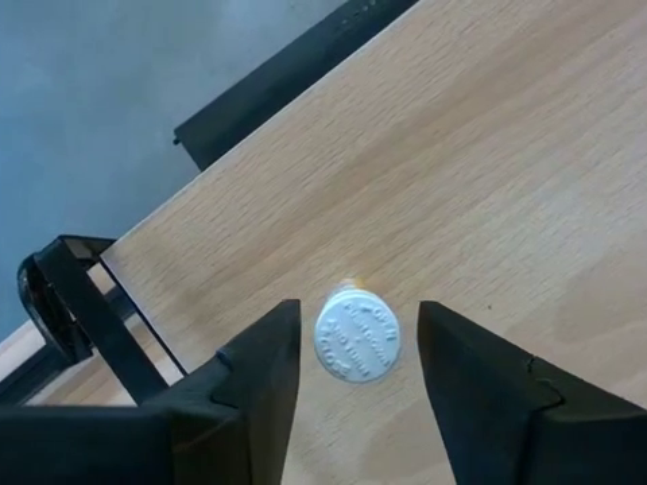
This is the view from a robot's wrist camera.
Q: I want to know how far pixel <33, 227> is from the camera. No need to be exact.
A: about 1175 millimetres
Q: Compared to pixel <344, 131>, how much farther from the lens is pixel <20, 160>? No need to be exact.
A: about 1022 millimetres
Q: How far do you reckon pixel <33, 227> is from pixel <604, 24>? No need to be exact.
A: about 1350 millimetres
Q: Nearer to camera: pixel <96, 301>, or pixel <562, 20>?
A: pixel <96, 301>
Q: How far off is pixel <394, 282> from whoever took this picture? No need to be exact.
A: about 160 millimetres
